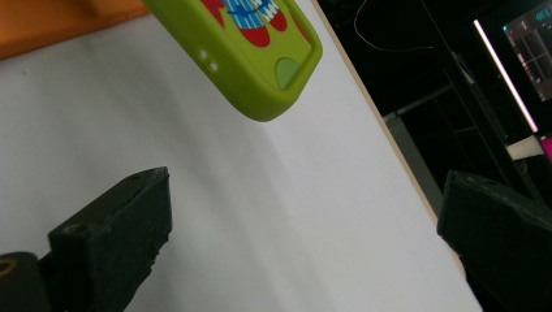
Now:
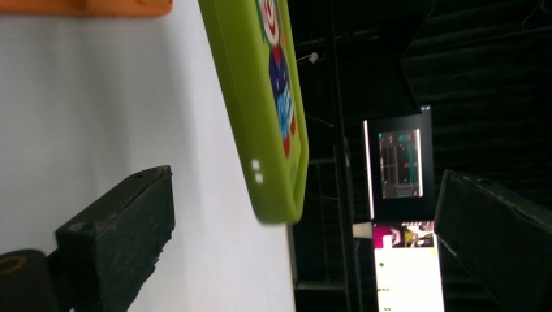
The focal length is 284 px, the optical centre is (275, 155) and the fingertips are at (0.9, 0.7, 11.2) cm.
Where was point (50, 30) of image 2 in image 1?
[86, 45]
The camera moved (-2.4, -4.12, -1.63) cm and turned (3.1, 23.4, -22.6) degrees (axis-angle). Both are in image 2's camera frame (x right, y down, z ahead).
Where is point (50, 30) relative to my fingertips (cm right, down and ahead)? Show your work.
Match in image 1: (86, 45)
Lens distortion: small
Corrected for the turn = (86, 45) rotated by (-3.1, -23.4, 22.6) degrees = (-49, -99)
Shift in y = -99 - 30 = -129 px
Pixels from centre = -99 - 155 = -254 px
Depth = (focal length * move down - pixels from centre * move ahead) / shift = (284 * (-4.12) - (-254) * (-1.63)) / (-129) = (-1170.08 - 414.02) / (-129) = -1584.1 / (-129) = 12.3 cm
Right of the camera: about -9.9 cm
Down from the camera: about -5.5 cm
From the fingertips = (right, down, depth) - fingertips = (-9.9, -5.5, 12.3) - (0.9, 0.7, 11.2) = (-10.8, -6.2, 1.1) cm
Between the fingers? no
